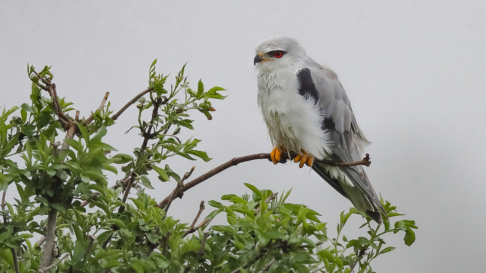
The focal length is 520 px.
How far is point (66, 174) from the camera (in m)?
0.488
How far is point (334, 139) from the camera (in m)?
0.791
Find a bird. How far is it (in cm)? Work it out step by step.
Location: (313, 120)
Edge pixels: (263, 41), (378, 223)
Apparent span = sqrt((378 - 263)^2 + (223 - 41)^2) = 215 px
True span: about 32.8 cm
Distance from the camera = focal length * true span / apparent span = 520 * 32.8 / 215 = 79.3 cm
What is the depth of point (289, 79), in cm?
78.2
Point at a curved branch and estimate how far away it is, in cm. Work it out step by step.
Location: (245, 159)
Edge pixels: (159, 203), (369, 155)
Apparent span = sqrt((369 - 159)^2 + (203 - 155)^2) = 215 px
True span: about 25.1 cm
Distance from the camera = focal length * true span / apparent span = 520 * 25.1 / 215 = 60.7 cm
